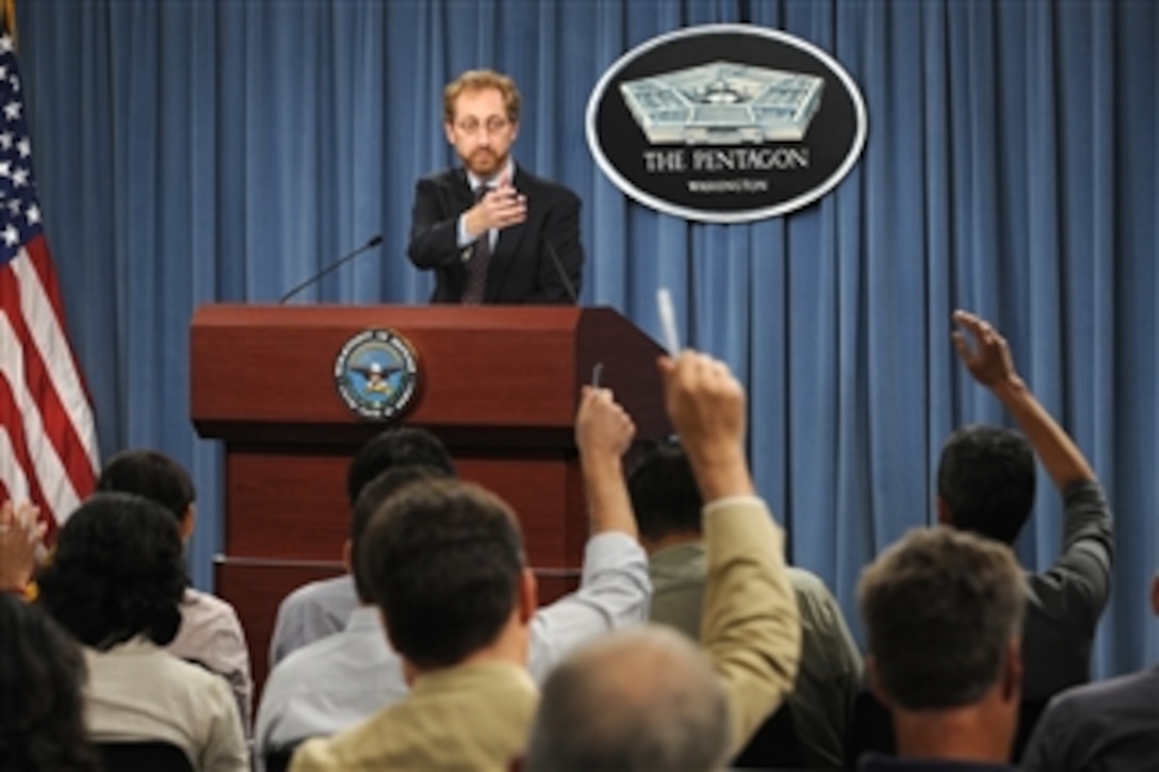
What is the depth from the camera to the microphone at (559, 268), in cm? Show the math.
Opposite edges: (546, 240), (577, 303)
Physical size parallel to the image plane ≈ 16.7 cm
Size in pixels = √((577 − 546)² + (303 − 240)²) = 70 px
Focal length ≈ 3160 px
Depth = focal length × physical size / size in pixels = 3160 × 16.7 / 70 = 753.9 cm
